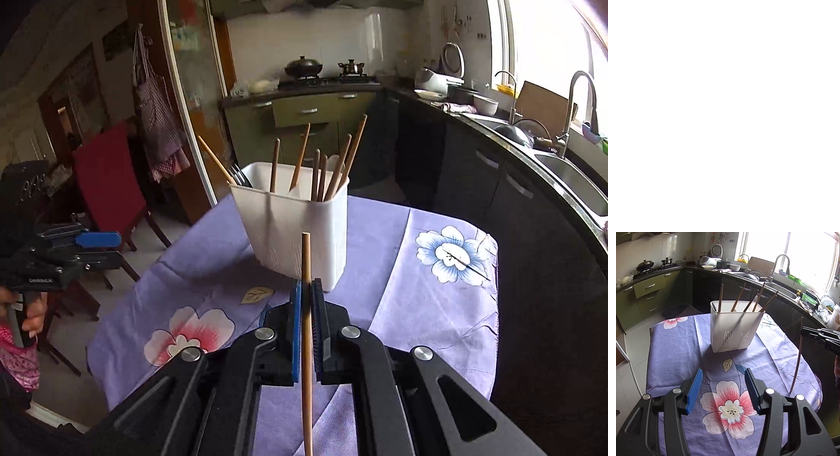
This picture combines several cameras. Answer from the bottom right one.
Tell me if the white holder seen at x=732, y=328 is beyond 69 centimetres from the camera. nope
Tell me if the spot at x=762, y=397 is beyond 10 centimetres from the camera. nope
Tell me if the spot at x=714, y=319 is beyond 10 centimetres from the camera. yep
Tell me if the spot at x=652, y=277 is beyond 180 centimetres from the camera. nope
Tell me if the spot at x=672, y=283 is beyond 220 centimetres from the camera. nope
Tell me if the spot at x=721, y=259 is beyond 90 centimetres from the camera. yep
